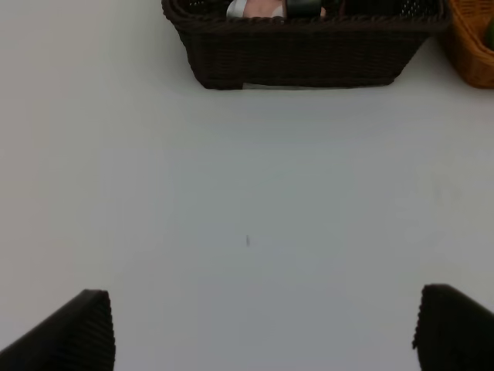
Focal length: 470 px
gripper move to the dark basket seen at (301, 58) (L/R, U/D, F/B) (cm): right: 5.5; up: 0.3; forward: 42.8
